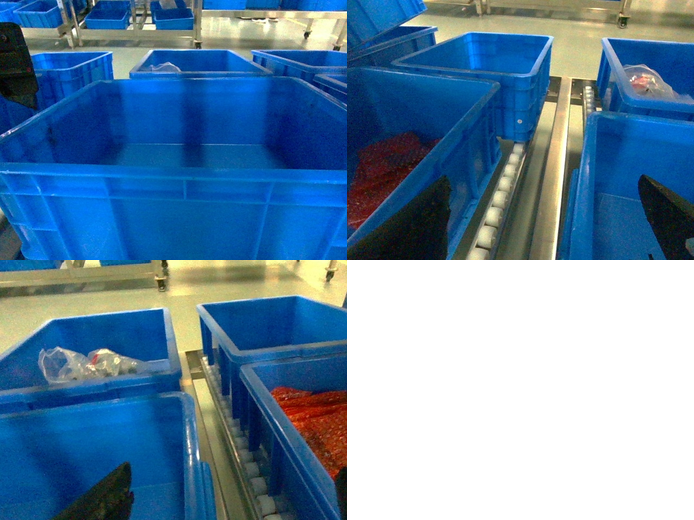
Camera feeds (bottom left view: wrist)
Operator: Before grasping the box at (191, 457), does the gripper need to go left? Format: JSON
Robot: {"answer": true}
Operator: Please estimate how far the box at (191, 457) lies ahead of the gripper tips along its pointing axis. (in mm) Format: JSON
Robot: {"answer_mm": 111}
